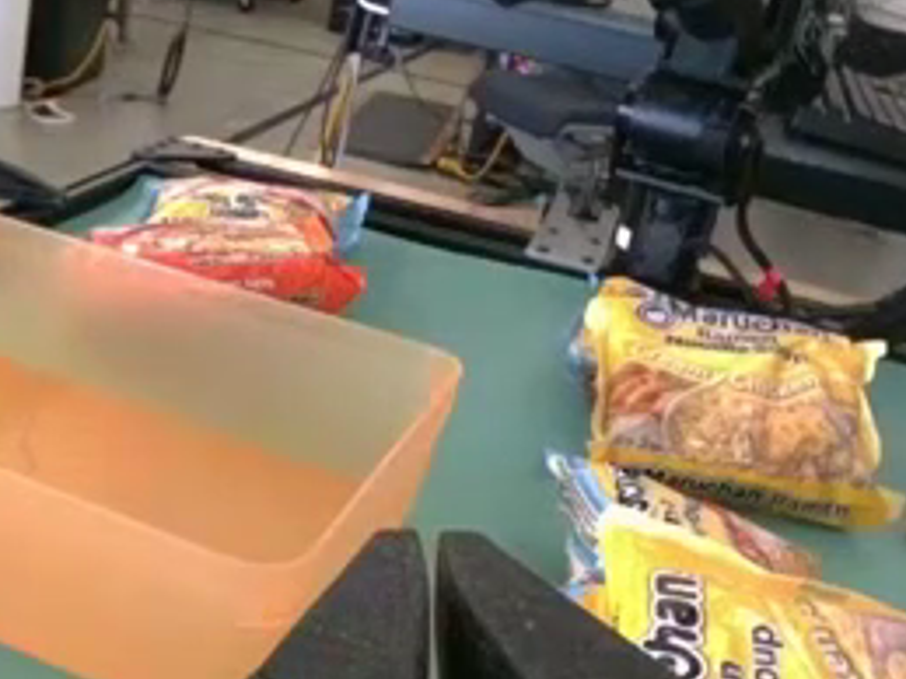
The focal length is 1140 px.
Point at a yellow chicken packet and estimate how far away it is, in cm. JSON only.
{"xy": [725, 390], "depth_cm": 52.3}
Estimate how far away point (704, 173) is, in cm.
68.9
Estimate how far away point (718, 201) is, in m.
0.702
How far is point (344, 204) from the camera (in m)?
0.724
